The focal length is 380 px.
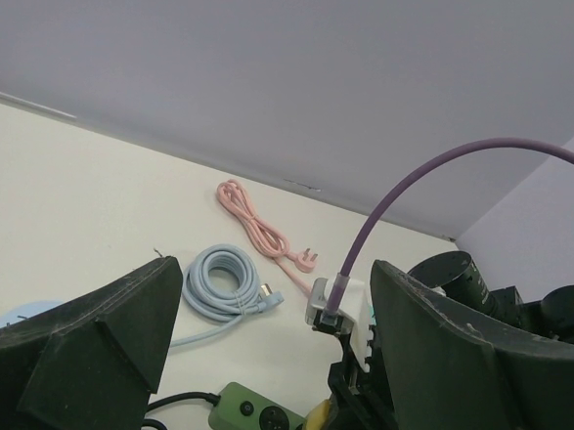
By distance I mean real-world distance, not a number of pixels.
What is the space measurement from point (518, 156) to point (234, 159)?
66.2 cm

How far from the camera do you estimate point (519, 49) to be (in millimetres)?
701

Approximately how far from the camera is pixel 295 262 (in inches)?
26.21

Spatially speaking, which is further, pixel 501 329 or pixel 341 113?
pixel 341 113

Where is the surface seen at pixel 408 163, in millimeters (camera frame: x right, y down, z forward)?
(275, -116, 869)

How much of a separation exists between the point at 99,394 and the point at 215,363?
16.12 inches

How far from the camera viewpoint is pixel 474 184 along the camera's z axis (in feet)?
3.11

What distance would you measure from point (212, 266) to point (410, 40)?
506 millimetres

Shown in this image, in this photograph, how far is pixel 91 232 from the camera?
517 mm

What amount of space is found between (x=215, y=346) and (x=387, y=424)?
23.8 cm

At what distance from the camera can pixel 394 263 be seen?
82.4 centimetres

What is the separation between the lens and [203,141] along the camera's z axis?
2.478 ft

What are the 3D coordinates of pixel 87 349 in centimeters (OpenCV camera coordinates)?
(-4.3, 2.9, 8.0)

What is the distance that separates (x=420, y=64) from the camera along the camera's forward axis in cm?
69.9

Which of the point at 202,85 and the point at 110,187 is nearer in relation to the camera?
the point at 110,187

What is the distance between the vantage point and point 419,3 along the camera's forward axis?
620mm

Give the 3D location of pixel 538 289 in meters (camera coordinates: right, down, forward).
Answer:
(0.568, 0.169, 0.854)

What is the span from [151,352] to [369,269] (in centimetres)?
68.2

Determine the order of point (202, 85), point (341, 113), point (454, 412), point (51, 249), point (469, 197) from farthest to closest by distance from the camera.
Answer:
1. point (469, 197)
2. point (341, 113)
3. point (202, 85)
4. point (51, 249)
5. point (454, 412)

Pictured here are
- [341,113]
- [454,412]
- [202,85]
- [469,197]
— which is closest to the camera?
[454,412]

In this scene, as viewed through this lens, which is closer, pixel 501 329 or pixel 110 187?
pixel 501 329

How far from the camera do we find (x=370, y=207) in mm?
936

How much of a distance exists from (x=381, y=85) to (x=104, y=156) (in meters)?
0.51
